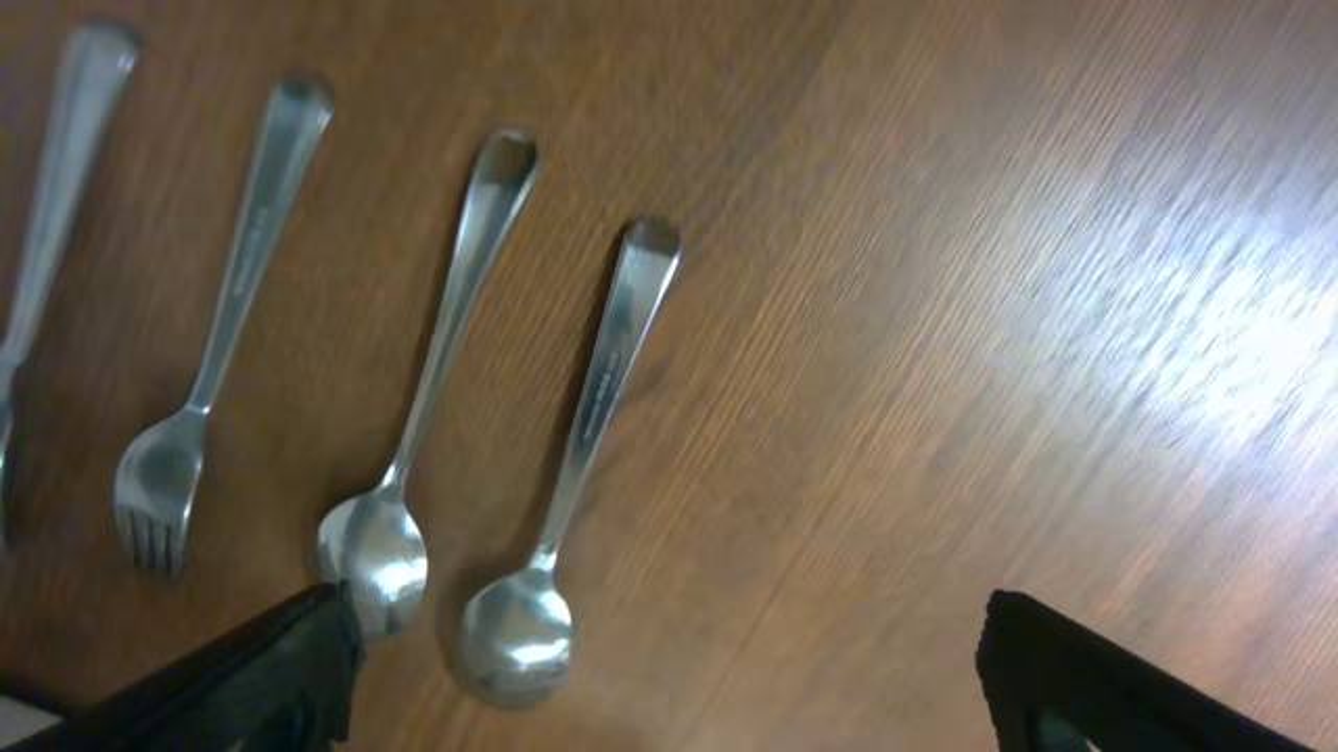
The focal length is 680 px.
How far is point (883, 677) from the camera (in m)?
0.24
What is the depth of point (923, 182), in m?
0.22
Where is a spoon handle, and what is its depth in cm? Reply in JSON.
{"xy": [653, 247], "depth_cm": 22.2}
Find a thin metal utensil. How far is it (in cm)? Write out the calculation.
Position in the image: (164, 456)
Endpoints: (136, 561), (293, 80)
Span in the image = √((293 - 136)² + (561 - 80)²) = 506 px
Physical span ≈ 18.2 cm
Depth = focal length × physical span / span in the image = 680 × 18.2 / 506 = 24.5 cm
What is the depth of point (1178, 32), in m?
0.21
